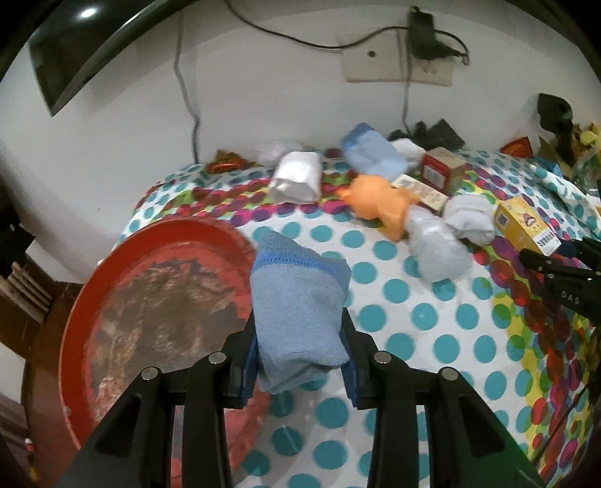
- From the camera's view, compared with the light blue sock at (299,290), is the dotted cloth at (487,324) right or left?
(a) right (b) left
- (a)
- The light blue sock at (299,290) narrower than 0.06 meters?
(a) No (b) Yes
- (b)
- is the light blue sock at (299,290) farther from the camera than the dotted cloth at (487,324) or closer? choose one please
(a) closer (b) farther
- (a)
